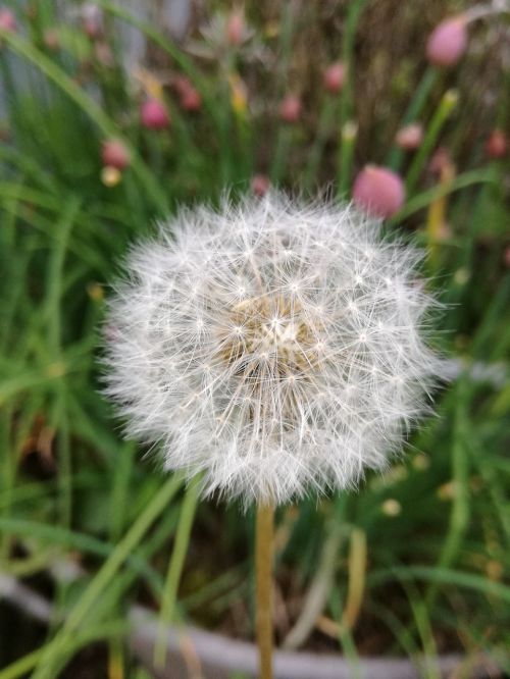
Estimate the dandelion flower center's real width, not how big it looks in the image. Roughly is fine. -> roughly 14 millimetres
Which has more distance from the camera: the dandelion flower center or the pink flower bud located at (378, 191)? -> the pink flower bud
